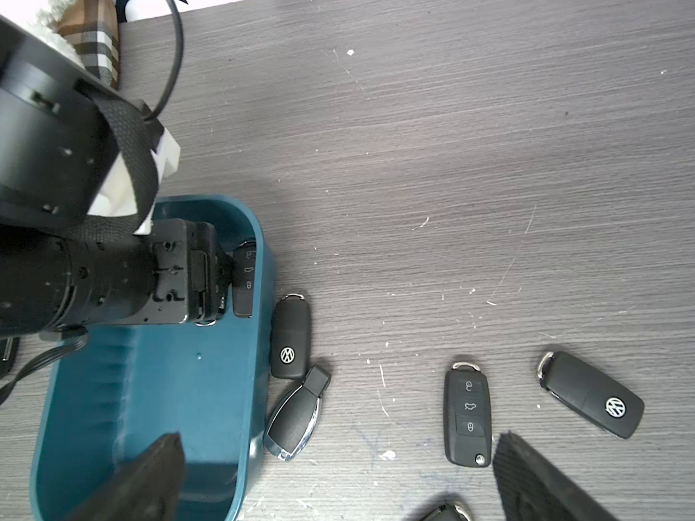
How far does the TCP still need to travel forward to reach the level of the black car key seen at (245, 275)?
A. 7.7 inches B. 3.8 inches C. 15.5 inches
A
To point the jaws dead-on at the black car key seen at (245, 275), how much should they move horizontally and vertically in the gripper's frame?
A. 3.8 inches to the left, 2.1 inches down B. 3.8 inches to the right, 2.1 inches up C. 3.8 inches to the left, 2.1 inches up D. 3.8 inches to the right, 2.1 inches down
A
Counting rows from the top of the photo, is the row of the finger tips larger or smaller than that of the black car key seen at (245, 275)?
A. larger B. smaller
A
